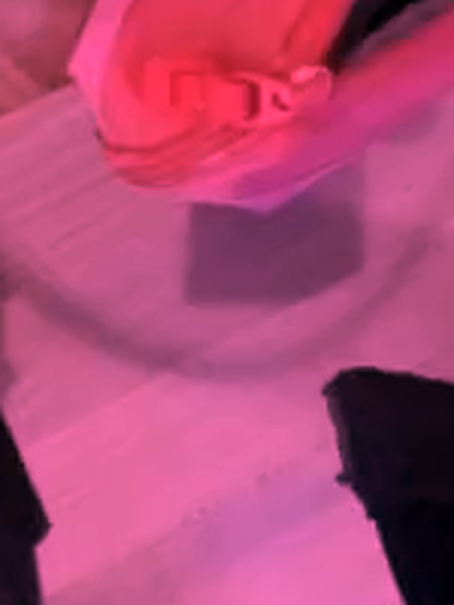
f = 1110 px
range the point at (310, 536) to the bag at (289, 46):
19.0 centimeters.
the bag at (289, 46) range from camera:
23.4 centimeters.
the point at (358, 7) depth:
24.8 centimeters.
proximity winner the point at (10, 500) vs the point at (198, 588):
The point at (10, 500).
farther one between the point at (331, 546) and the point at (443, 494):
The point at (331, 546).
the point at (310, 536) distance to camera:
37.3 centimeters.
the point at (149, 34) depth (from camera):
27.3 centimeters.
